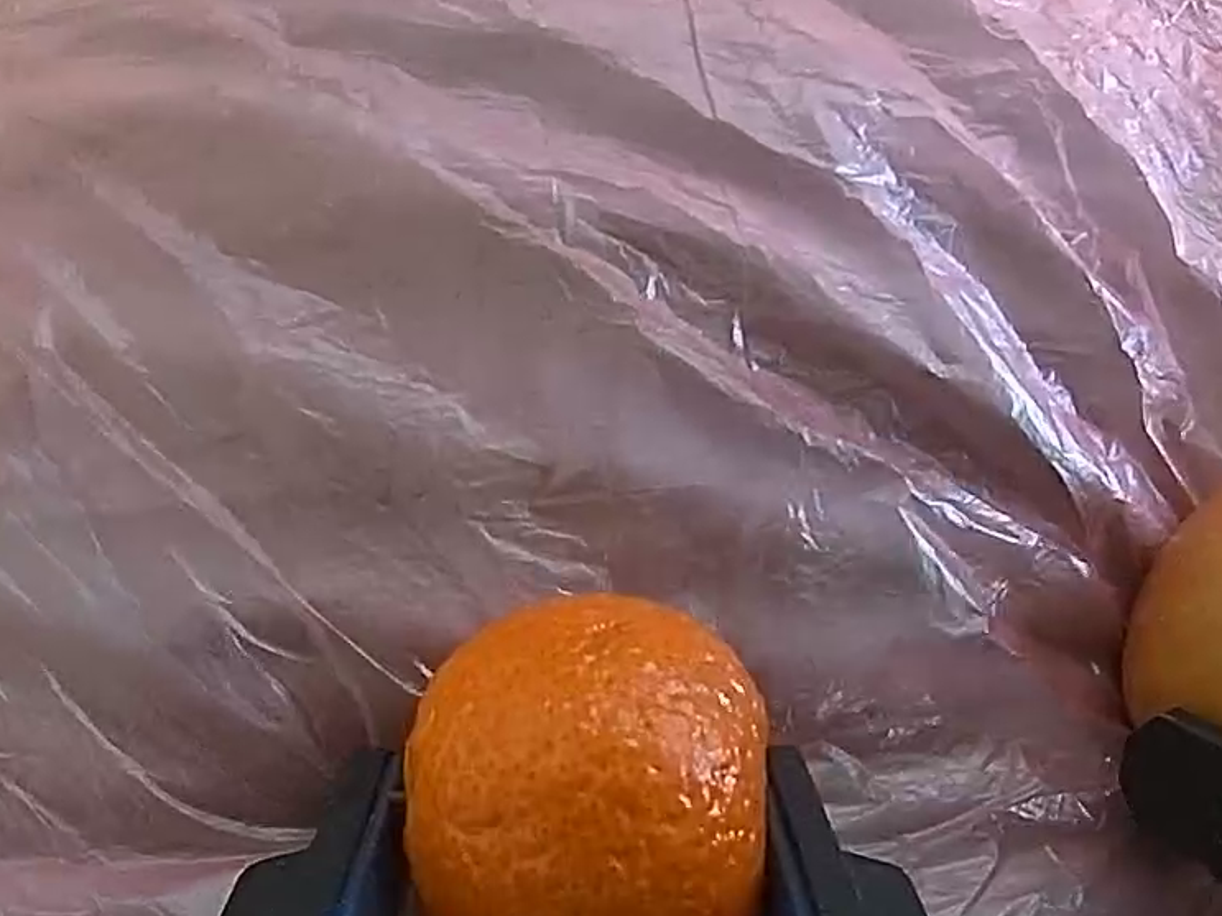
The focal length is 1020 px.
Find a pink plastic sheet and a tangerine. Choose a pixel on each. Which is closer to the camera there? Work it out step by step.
Pink plastic sheet: at (456, 130), depth: about 13.9 cm
Tangerine: at (583, 754), depth: about 9.1 cm
Depths: 9.1 < 13.9
Closer: tangerine
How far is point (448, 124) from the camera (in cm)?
13.9
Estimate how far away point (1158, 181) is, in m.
0.157
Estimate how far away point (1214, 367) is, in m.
0.147
